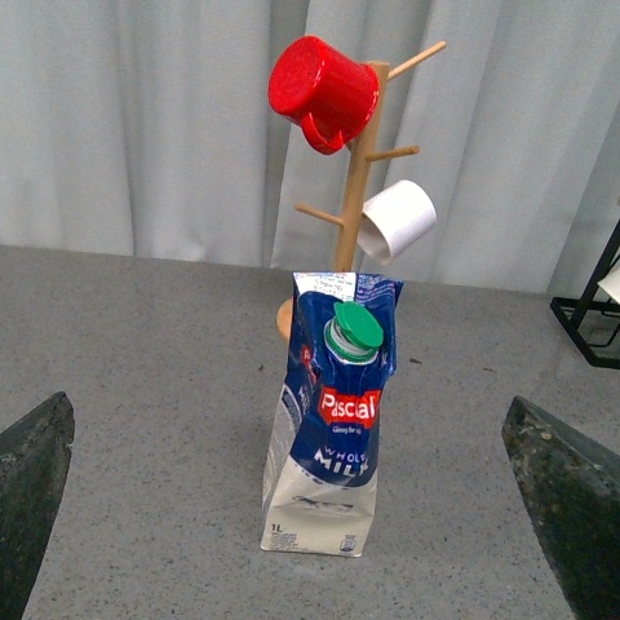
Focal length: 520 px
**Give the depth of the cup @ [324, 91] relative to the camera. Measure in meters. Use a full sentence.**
The estimated depth of the cup @ [324, 91] from the camera is 0.408 m.

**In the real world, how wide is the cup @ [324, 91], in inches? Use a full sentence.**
Width-wise, the cup @ [324, 91] comes in at 3.6 in.

